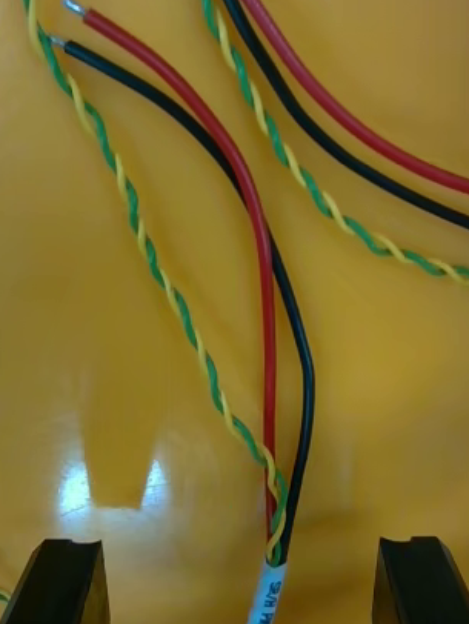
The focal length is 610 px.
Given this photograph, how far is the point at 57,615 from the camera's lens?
8.9cm

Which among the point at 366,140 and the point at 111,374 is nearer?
the point at 366,140

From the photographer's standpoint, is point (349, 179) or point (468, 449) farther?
point (468, 449)

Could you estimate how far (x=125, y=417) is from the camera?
0.11 m

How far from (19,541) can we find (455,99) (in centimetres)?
11.0

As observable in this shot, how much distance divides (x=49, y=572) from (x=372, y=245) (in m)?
0.07

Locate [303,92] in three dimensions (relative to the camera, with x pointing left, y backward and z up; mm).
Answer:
(-10, -82, 30)

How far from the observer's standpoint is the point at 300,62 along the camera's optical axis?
75mm

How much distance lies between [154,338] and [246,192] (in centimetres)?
3.0

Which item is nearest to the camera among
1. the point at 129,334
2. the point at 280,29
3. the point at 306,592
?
the point at 280,29

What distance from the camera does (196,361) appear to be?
10.1cm

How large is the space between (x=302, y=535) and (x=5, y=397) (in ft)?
0.20

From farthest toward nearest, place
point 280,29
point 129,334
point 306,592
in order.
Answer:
1. point 306,592
2. point 129,334
3. point 280,29

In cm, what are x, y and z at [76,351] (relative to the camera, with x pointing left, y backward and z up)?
(2.6, -10.1, -0.6)

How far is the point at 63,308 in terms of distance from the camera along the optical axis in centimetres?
9.8

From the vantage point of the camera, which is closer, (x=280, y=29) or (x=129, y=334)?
(x=280, y=29)

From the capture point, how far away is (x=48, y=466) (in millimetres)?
112

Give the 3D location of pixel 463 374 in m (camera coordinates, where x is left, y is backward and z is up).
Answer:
(-0.038, -0.101, -0.010)

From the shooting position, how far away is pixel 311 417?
10.4 centimetres

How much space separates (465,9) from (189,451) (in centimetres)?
8.2

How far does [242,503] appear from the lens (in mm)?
114

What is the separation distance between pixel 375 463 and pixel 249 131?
0.06 meters

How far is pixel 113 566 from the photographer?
0.401 feet
